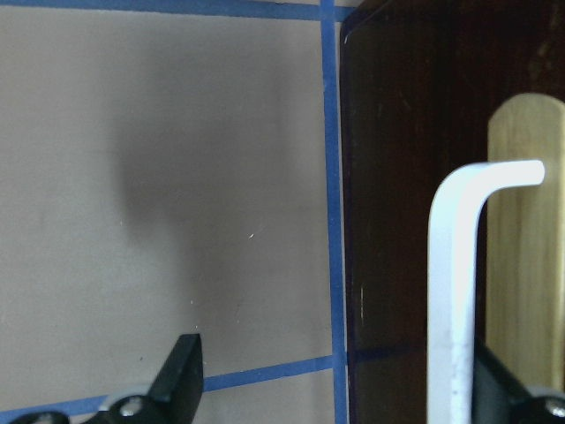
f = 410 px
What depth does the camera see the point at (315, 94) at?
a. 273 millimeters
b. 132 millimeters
a
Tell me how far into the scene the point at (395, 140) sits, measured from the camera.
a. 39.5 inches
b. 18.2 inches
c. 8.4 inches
c
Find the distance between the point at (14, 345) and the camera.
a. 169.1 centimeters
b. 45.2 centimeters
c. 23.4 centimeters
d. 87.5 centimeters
c
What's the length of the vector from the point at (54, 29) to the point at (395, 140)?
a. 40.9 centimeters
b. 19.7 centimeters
b
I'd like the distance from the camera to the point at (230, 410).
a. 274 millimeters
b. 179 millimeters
a
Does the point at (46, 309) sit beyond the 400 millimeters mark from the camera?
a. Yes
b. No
b
